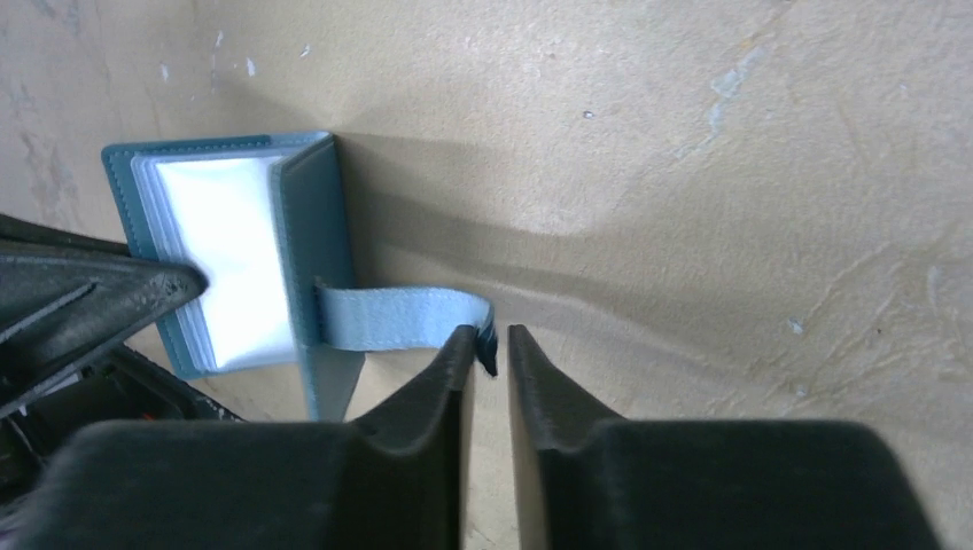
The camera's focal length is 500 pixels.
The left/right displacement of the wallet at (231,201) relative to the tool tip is 9.6 cm left.
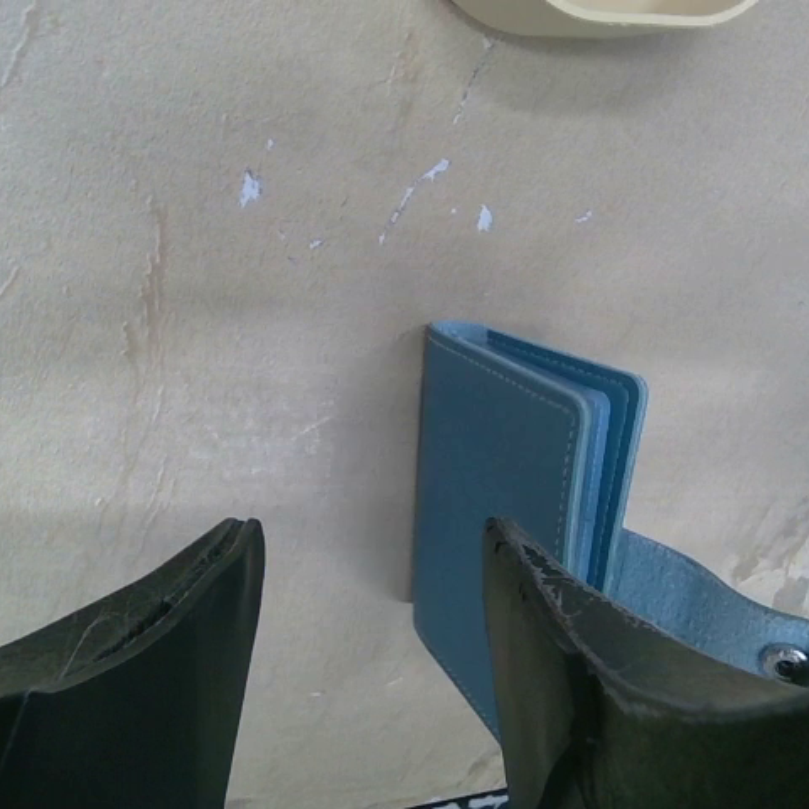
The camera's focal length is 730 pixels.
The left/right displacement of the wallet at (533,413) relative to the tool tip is 4.0 cm right.
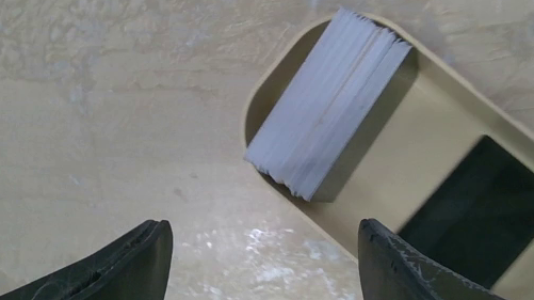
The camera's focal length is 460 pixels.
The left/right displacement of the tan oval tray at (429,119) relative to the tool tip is 8.8 cm right.
